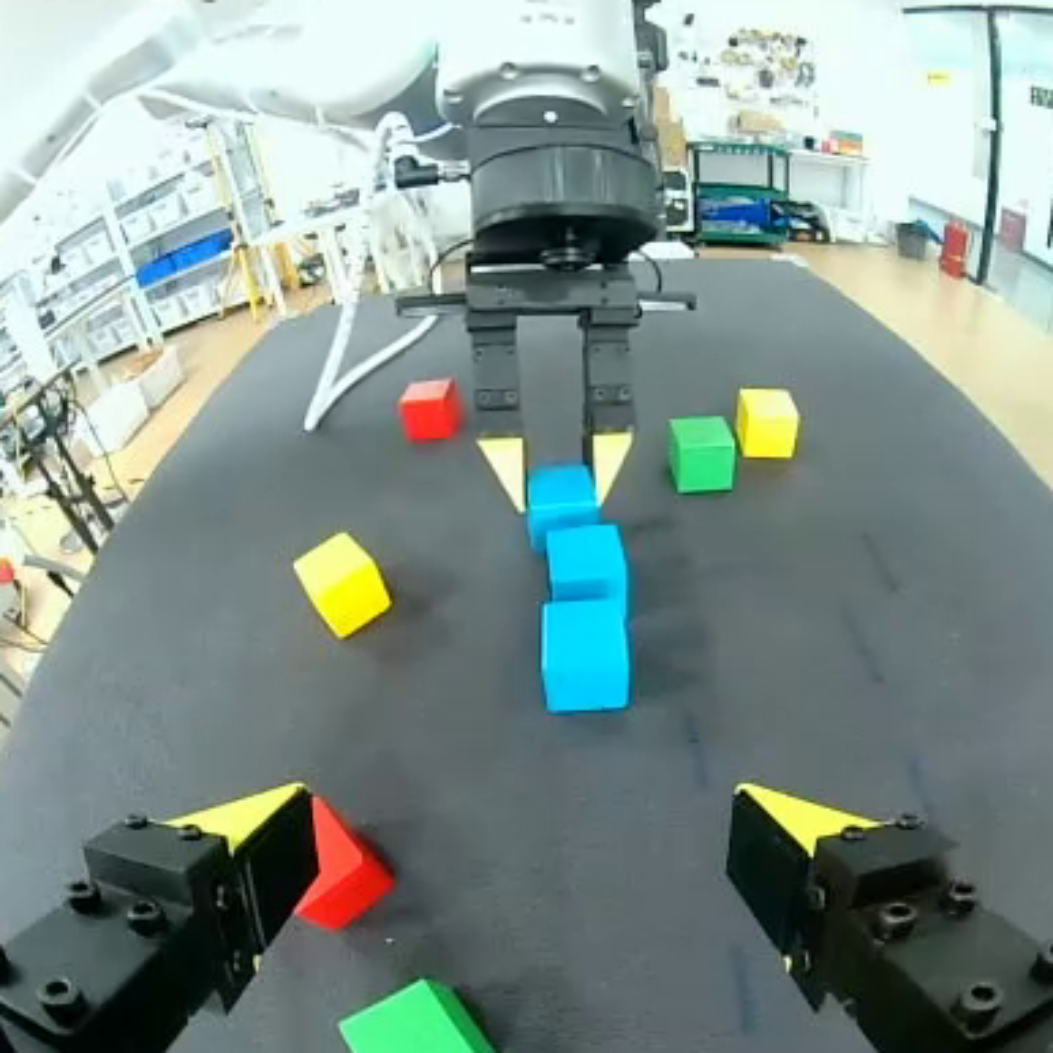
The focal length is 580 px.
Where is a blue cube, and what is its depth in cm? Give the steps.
Location: (583, 632)
Endpoints: (586, 599), (586, 708)
Apparent size = 708 − 599 = 109 px
Physical size ≈ 4.0 cm
Depth = focal length × physical size ÷ apparent size = 580 × 4.0 ÷ 109 = 21.3 cm
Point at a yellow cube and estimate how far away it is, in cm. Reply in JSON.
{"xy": [341, 578], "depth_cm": 23.9}
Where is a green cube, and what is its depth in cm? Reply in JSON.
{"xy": [703, 450], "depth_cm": 28.0}
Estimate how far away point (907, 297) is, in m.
2.56
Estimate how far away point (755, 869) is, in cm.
8.7
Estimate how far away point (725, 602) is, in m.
0.24
